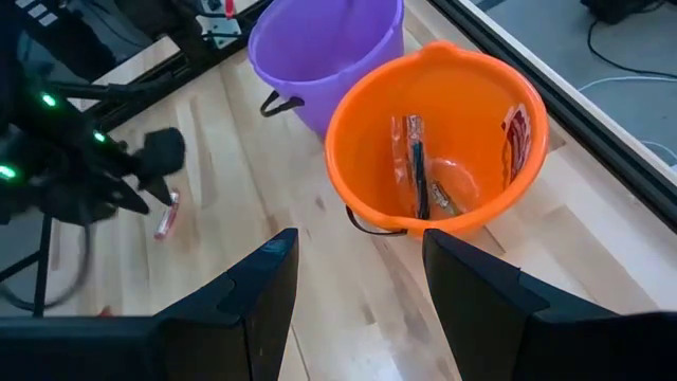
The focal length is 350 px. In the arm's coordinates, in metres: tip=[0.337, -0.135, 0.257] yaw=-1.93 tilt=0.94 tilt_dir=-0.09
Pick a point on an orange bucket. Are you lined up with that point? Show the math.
Orange bucket: pixel (450, 85)
Going straight down, the gripper lands at: (443, 342)
Offset right in the image ≈ 0.046 m
Offset up in the image ≈ 0.201 m
Image right, in the arm's axes = (cos(yaw), sin(yaw)) = (cos(-1.93), sin(-1.93)) = (-0.352, -0.936)
Image up, in the arm's axes = (-sin(yaw), cos(yaw)) = (0.936, -0.352)
Move = offset right * image right + offset up * image up = 0.046 * (-0.352, -0.936) + 0.201 * (0.936, -0.352) = (0.172, -0.114) m
Target = tip + move = (0.337, -0.135) + (0.172, -0.114) = (0.509, -0.249) m
Distance to move = sqrt(0.172^2 + (-0.114)^2) = 0.206 m
Lined up (within 0.02 m)? 0.206 >= 0.02, so no
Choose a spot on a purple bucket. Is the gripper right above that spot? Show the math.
Purple bucket: pixel (323, 41)
Going straight down, the gripper lands at: (443, 342)
Offset right in the image ≈ -0.096 m
Offset up in the image ≈ 0.371 m
Image right, in the arm's axes = (cos(yaw), sin(yaw)) = (cos(-1.93), sin(-1.93)) = (-0.352, -0.936)
Image up, in the arm's axes = (-sin(yaw), cos(yaw)) = (0.936, -0.352)
Move = offset right * image right + offset up * image up = -0.096 * (-0.352, -0.936) + 0.371 * (0.936, -0.352) = (0.381, -0.041) m
Target = tip + move = (0.337, -0.135) + (0.381, -0.041) = (0.718, -0.176) m
Distance to move = sqrt(0.381^2 + (-0.041)^2) = 0.383 m
Lined up (within 0.02 m)? 0.383 >= 0.02, so no
